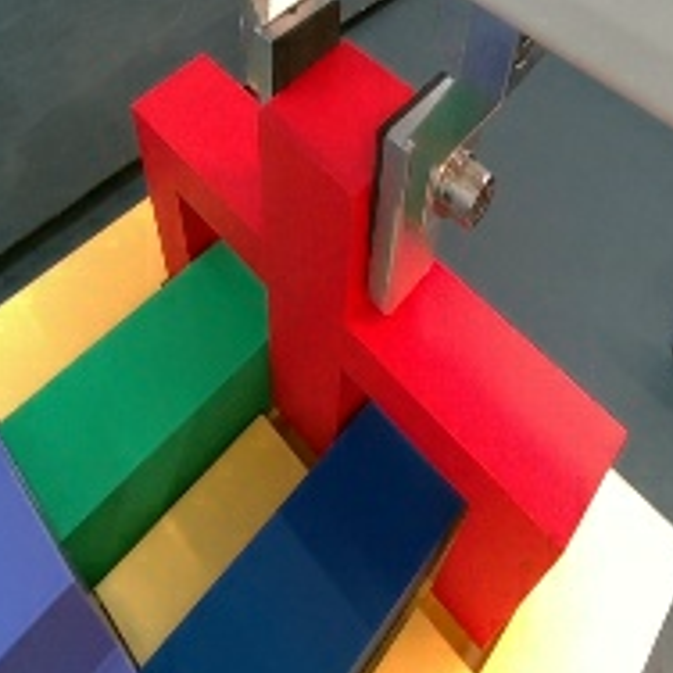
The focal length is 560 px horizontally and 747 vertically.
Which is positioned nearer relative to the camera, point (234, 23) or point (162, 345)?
point (162, 345)

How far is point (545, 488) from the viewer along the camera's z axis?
127mm

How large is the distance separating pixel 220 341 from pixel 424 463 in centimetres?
7.1

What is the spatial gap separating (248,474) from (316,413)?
0.03m

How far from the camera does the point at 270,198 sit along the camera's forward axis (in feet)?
0.46

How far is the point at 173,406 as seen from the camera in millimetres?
170

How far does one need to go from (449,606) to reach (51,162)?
26.5 centimetres

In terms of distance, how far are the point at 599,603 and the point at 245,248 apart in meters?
0.14

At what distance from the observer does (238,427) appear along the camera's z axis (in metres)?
0.20

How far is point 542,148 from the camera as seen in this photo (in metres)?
0.38

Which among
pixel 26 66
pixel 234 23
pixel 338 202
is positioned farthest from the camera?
pixel 234 23

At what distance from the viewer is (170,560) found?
0.575 feet

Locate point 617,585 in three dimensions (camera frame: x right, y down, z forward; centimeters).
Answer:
(9.2, 6.1, 18.7)

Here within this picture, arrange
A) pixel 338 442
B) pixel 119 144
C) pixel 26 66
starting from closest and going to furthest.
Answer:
pixel 338 442
pixel 26 66
pixel 119 144

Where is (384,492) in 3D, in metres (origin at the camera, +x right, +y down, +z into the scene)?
(0.014, 0.034, 0.162)

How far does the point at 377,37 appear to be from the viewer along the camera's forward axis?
424 mm

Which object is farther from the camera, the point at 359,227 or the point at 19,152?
the point at 19,152

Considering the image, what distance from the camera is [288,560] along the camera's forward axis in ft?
0.49

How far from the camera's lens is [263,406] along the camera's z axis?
207 millimetres

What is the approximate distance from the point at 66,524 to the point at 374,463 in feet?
0.29

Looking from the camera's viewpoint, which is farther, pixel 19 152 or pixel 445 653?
pixel 19 152

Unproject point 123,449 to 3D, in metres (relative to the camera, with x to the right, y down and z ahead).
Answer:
(-0.063, 0.025, 0.162)
